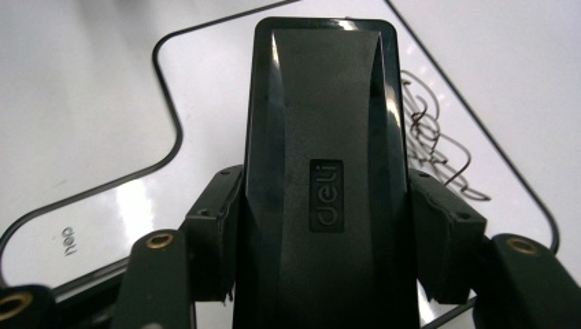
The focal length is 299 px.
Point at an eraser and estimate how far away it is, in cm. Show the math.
Pixel: (322, 170)
Opposite edges: (245, 173), (406, 173)
Size in the image = 406 − 245 = 161 px
Real size ≈ 4.2 cm
Distance = focal length × real size ÷ size in the image = 299 × 4.2 ÷ 161 = 7.8 cm
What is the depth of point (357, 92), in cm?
8.0
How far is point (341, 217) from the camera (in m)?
0.074
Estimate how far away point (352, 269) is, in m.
0.072
